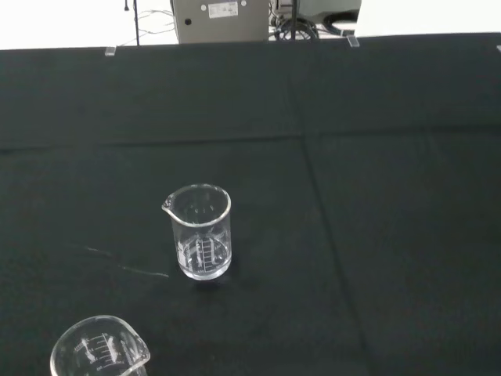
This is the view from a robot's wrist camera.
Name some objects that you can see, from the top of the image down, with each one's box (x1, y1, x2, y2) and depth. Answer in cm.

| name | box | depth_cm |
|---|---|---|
| gray metal box | [172, 0, 269, 43] | 208.5 |
| black cable | [323, 10, 359, 37] | 267.7 |
| black cable | [273, 18, 319, 41] | 259.8 |
| clear glass beaker | [162, 184, 232, 280] | 55.0 |
| clear glass beaker | [50, 316, 150, 376] | 42.9 |

